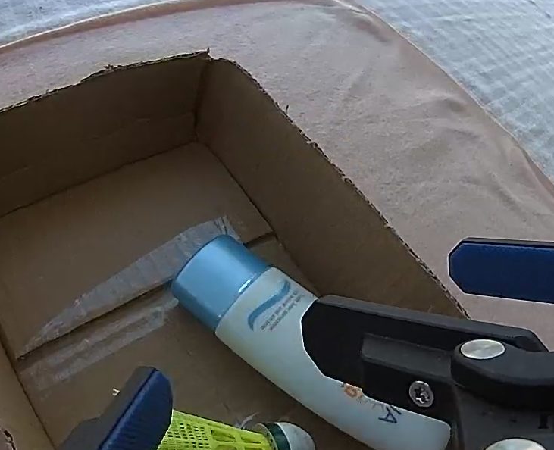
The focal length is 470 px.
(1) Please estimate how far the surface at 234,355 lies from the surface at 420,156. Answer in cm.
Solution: My estimate is 21.3cm.
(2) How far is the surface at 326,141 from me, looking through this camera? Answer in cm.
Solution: I'd say 32.3cm.
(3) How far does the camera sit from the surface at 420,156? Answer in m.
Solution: Estimated at 0.340m.
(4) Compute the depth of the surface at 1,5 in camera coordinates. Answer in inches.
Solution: 13.4in or so.
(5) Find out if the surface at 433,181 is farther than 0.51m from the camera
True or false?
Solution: false
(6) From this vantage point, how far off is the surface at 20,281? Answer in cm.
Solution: Looks like 20.5cm.
